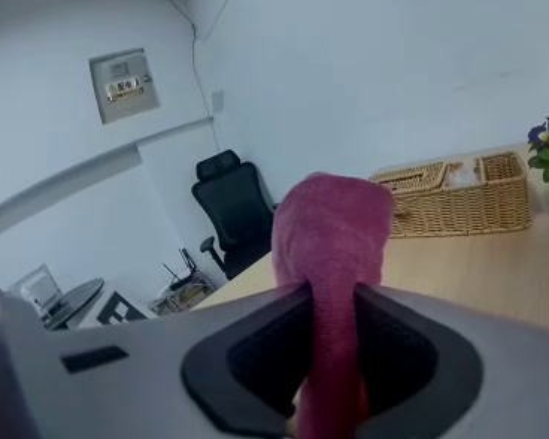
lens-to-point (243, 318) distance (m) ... 0.081
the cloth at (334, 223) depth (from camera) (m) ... 0.110
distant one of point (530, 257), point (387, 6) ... point (387, 6)
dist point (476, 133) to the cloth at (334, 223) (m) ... 0.837
